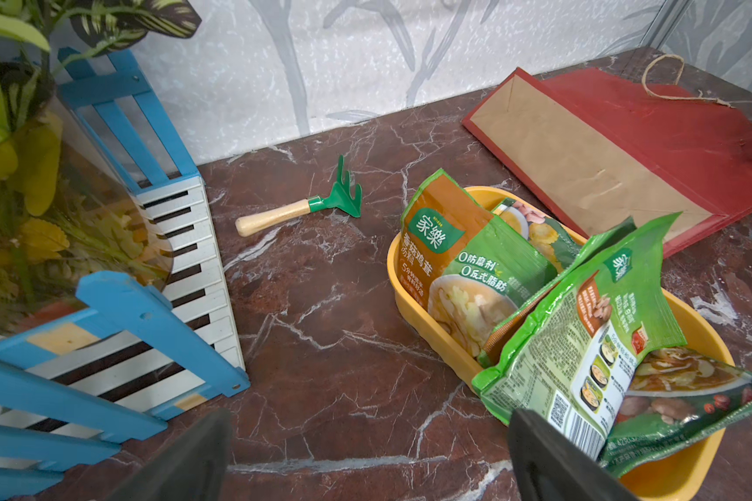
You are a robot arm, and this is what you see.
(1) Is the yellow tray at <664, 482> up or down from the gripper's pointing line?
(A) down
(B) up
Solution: A
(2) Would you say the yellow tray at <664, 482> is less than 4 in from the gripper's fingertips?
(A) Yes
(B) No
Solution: B
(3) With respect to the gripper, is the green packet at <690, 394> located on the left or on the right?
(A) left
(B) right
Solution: B
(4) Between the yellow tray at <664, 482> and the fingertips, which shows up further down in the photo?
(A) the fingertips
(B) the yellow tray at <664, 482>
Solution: B
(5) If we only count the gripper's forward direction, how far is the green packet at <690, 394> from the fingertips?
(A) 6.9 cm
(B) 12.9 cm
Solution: A
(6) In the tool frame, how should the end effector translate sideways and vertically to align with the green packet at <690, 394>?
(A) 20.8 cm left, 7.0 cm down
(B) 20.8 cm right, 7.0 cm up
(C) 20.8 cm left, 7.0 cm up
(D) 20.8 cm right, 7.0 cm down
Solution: D
